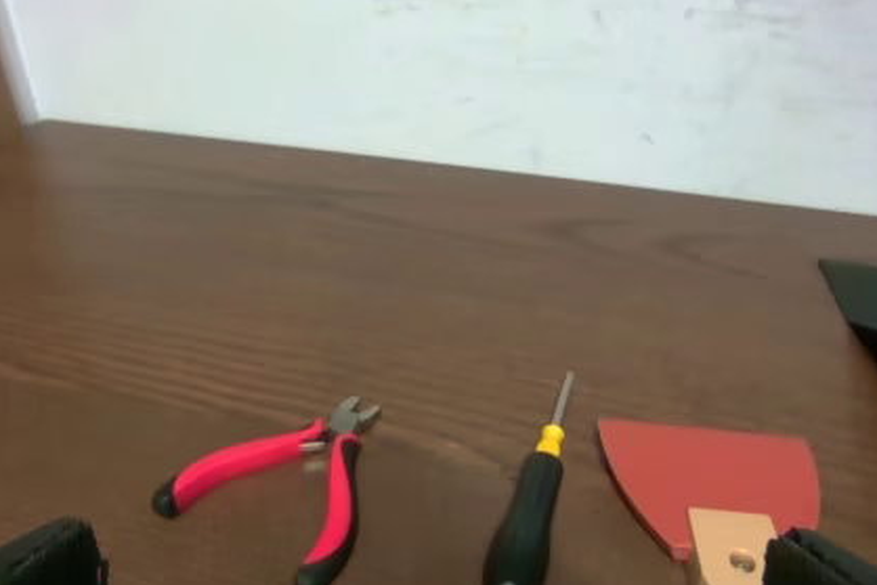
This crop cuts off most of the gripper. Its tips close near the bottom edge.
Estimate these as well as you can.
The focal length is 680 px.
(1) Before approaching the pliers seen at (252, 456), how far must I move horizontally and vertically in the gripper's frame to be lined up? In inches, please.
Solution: The alignment correction needed for the pliers seen at (252, 456) in gripper coordinates is 3.3 in to the left and 4.6 in down.
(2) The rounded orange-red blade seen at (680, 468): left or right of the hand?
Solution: I'm going with right.
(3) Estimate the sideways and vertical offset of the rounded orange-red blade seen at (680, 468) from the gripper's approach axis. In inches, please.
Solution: The alignment correction needed for the rounded orange-red blade seen at (680, 468) in gripper coordinates is 4.3 in to the right and 4.8 in down.
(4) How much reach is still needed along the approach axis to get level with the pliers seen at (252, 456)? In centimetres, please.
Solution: Something like 18.0 cm.
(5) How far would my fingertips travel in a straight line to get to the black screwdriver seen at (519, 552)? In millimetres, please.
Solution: About 179 mm from the black screwdriver seen at (519, 552).
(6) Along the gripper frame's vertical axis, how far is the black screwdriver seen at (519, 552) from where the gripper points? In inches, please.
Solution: In gripper coordinates, the vertical correction needed to align with the black screwdriver seen at (519, 552) is 4.9 in down.
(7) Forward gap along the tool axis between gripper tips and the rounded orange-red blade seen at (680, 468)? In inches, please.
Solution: Approximately 6.9 in.
